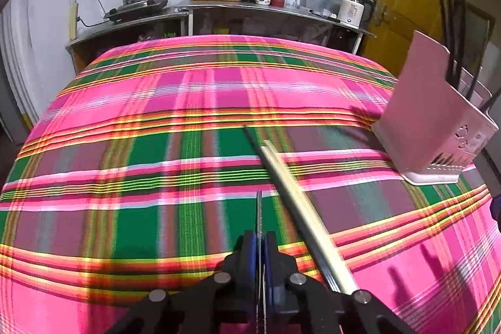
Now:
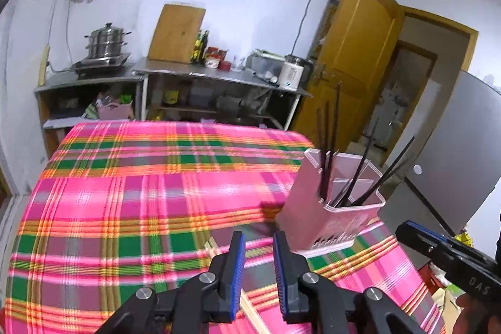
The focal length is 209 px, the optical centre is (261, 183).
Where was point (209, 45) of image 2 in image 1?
out of view
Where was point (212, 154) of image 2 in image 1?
[278, 55]
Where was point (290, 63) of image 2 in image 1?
[350, 0]
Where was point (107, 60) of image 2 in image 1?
[145, 2]
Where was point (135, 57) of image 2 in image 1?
[176, 0]
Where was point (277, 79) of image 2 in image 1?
[336, 16]
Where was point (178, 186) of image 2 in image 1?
[235, 79]
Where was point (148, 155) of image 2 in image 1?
[194, 55]
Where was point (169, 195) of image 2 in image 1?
[221, 87]
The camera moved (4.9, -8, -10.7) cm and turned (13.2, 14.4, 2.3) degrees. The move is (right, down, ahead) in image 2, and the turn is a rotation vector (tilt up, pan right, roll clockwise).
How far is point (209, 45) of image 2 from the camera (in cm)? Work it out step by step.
In image 1: out of view, so can't triangulate
Depth: about 129.3 cm
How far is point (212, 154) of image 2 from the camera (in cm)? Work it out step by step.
In image 1: (278, 55)
Lens distortion: too large to triangulate
Depth: about 47.2 cm
